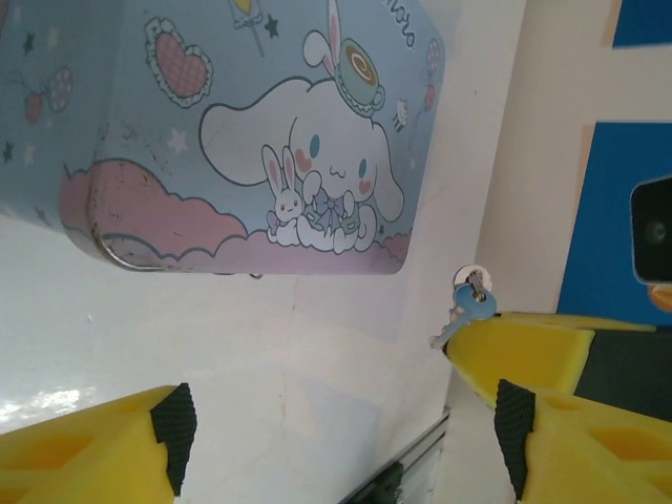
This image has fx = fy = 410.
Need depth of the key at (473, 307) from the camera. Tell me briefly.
Roughly 13.3 centimetres from the viewpoint.
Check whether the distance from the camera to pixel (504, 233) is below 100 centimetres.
Yes.
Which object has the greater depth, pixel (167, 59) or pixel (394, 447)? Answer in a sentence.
My answer is pixel (394, 447).
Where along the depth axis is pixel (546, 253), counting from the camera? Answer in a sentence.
The depth is 64.2 centimetres.
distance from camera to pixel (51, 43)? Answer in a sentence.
Its depth is about 10.3 centimetres.
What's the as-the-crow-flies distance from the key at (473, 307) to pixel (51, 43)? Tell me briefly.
Approximately 13.9 centimetres.
